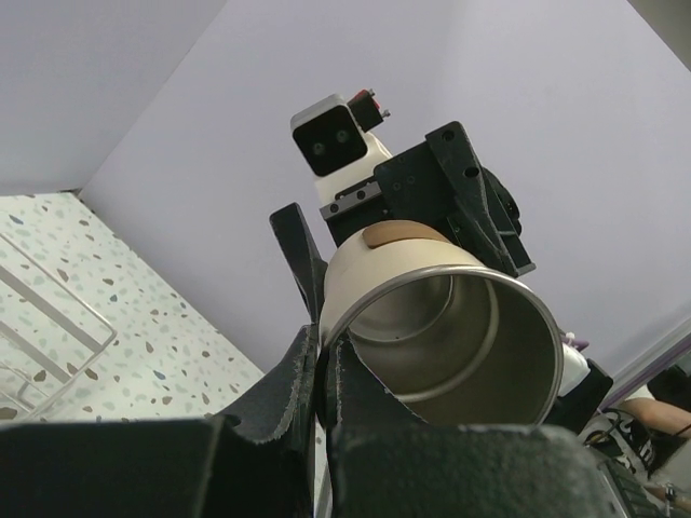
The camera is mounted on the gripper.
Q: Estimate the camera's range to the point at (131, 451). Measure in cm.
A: About 3.2 centimetres.
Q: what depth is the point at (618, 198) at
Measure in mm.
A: About 750 millimetres.
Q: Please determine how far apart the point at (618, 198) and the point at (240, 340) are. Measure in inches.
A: About 30.7 inches.
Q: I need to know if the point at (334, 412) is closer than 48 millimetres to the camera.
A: Nope.
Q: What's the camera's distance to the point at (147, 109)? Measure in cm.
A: About 82.0 centimetres.
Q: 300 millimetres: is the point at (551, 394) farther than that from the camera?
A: Nope.
